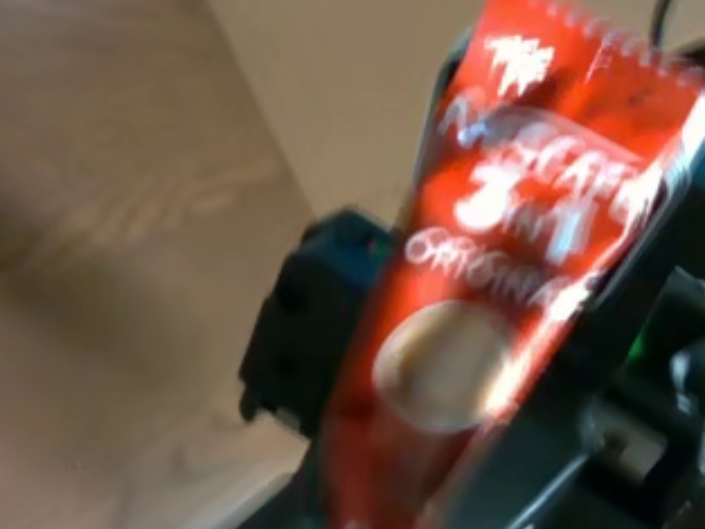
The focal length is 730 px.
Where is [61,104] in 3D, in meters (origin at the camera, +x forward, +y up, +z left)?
(0.736, 0.149, 0.264)

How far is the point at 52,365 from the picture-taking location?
611mm

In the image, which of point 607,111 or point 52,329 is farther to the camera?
point 52,329

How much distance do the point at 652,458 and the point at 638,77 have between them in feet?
0.272

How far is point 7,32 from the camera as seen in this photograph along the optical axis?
0.709 m

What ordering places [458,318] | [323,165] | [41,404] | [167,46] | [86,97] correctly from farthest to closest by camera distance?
[323,165], [167,46], [86,97], [41,404], [458,318]

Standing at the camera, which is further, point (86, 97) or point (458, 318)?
point (86, 97)

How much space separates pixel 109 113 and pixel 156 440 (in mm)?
333

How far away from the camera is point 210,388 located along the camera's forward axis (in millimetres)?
757

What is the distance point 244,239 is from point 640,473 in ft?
2.617

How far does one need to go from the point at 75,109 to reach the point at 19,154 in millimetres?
99

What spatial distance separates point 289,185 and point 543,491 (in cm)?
96.6

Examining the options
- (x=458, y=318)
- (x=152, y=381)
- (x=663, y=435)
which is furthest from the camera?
(x=152, y=381)

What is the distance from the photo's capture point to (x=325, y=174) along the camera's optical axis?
42.57 inches

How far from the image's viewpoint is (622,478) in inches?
5.77

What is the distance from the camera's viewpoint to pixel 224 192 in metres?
0.918

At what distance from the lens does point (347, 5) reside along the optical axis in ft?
3.294

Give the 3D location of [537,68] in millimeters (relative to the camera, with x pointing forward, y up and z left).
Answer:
(99, 27, -26)

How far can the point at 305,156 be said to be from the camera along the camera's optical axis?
108.4cm

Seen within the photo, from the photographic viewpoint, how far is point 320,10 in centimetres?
101.9

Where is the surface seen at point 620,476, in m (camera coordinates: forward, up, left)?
(0.146, -0.045, -0.056)

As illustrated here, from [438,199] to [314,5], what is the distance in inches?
38.91

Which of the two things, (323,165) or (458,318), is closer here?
(458,318)
